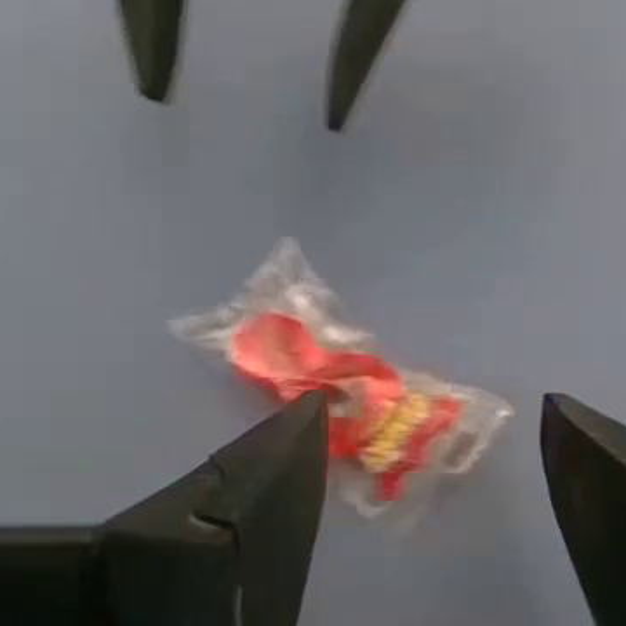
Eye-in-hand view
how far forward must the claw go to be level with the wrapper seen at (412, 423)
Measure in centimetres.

1.7

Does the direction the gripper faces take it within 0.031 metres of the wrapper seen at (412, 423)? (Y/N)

Y.

